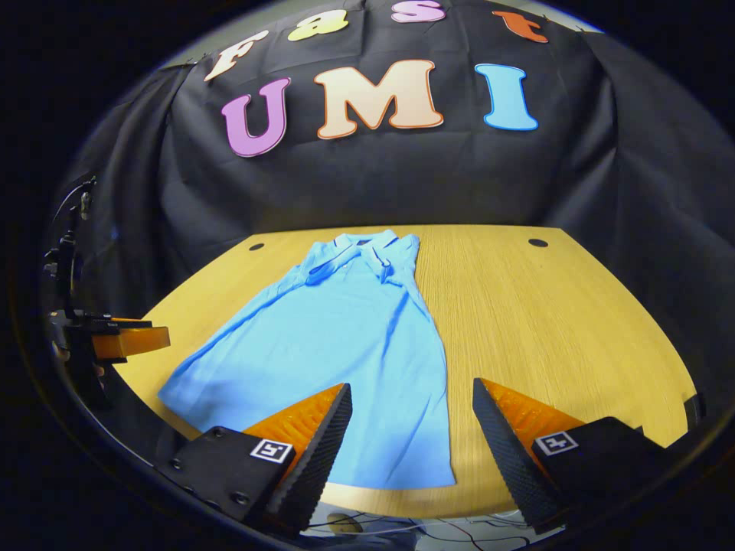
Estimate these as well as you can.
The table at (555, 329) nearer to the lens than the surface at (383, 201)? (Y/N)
Y
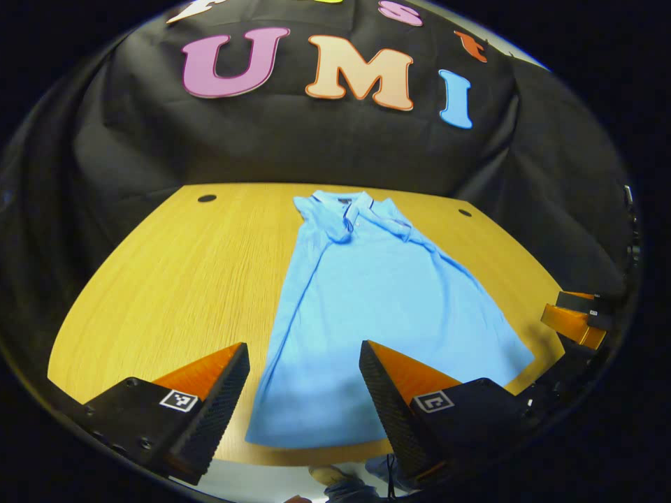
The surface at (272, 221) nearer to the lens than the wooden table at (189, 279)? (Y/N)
N
